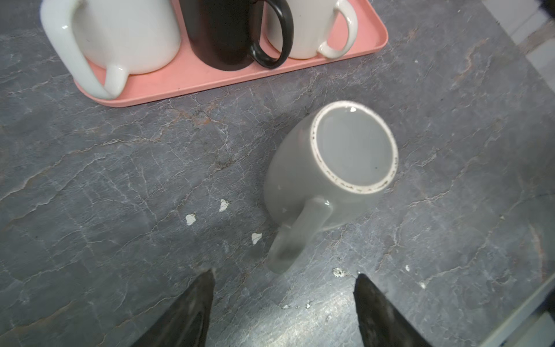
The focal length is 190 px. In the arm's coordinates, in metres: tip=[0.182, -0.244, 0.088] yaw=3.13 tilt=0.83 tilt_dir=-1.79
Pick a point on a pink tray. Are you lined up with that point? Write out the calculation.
Pink tray: at (186, 76)
Where the gripper would land if it went straight down: (261, 266)
Error right in the image: about -0.087 m
Error up in the image: about 0.178 m
Image right, in the arm's axes = (cos(yaw), sin(yaw)) = (cos(3.13), sin(3.13)) = (-1.000, 0.012)
Image up, in the arm's axes = (-sin(yaw), cos(yaw)) = (-0.012, -1.000)
Move = error right * image right + error up * image up = -0.087 * (-1.000, 0.012) + 0.178 * (-0.012, -1.000) = (0.085, -0.179) m
Goal = tip + move = (0.182, -0.244) + (0.085, -0.179) = (0.267, -0.423) m
Length of the move = sqrt(0.085^2 + (-0.179)^2) = 0.198 m
Lined up (within 0.02 m)? 0.198 >= 0.02, so no
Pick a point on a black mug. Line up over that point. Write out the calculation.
Black mug: at (222, 23)
Where the gripper would land if it went straight down: (261, 266)
Error right in the image: about -0.047 m
Error up in the image: about 0.195 m
Image right, in the arm's axes = (cos(yaw), sin(yaw)) = (cos(3.13), sin(3.13)) = (-1.000, 0.012)
Image up, in the arm's axes = (-sin(yaw), cos(yaw)) = (-0.012, -1.000)
Move = error right * image right + error up * image up = -0.047 * (-1.000, 0.012) + 0.195 * (-0.012, -1.000) = (0.045, -0.196) m
Goal = tip + move = (0.182, -0.244) + (0.045, -0.196) = (0.227, -0.440) m
Length of the move = sqrt(0.045^2 + (-0.196)^2) = 0.201 m
Lined up before the move (within 0.02 m)? 0.201 >= 0.02, so no
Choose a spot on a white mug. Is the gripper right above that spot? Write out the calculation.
White mug: at (315, 13)
Where the gripper would land if it went straight down: (261, 266)
Error right in the image: about 0.039 m
Error up in the image: about 0.221 m
Image right, in the arm's axes = (cos(yaw), sin(yaw)) = (cos(3.13), sin(3.13)) = (-1.000, 0.012)
Image up, in the arm's axes = (-sin(yaw), cos(yaw)) = (-0.012, -1.000)
Move = error right * image right + error up * image up = 0.039 * (-1.000, 0.012) + 0.221 * (-0.012, -1.000) = (-0.042, -0.221) m
Goal = tip + move = (0.182, -0.244) + (-0.042, -0.221) = (0.140, -0.465) m
Length of the move = sqrt((-0.042)^2 + (-0.221)^2) = 0.225 m
Lined up (within 0.02 m)? 0.225 >= 0.02, so no
